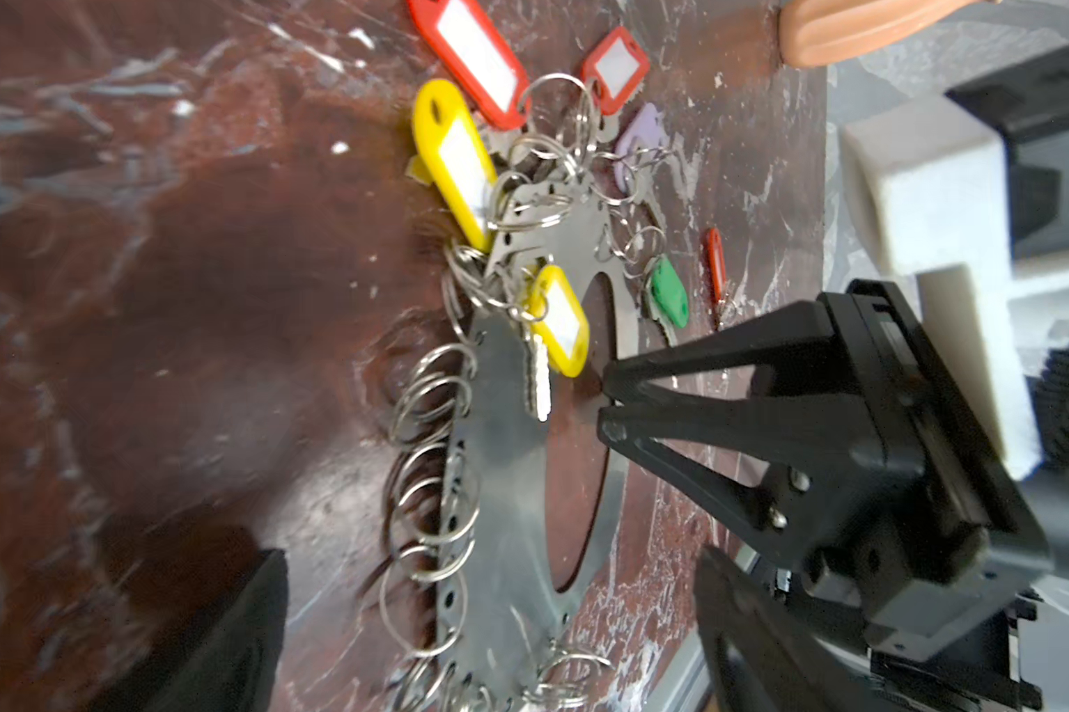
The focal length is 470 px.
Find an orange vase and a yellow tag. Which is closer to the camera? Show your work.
Orange vase: at (874, 5), depth ≈ 34.6 cm
Yellow tag: at (451, 149), depth ≈ 11.9 cm
Compare the depths: 11.9 < 34.6
Closer: yellow tag
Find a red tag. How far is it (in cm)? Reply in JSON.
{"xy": [456, 28], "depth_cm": 12.6}
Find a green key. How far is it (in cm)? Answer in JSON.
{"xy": [665, 283], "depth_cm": 23.1}
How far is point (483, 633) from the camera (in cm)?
14.6
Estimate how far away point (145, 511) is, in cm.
8.2
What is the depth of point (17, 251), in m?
0.07
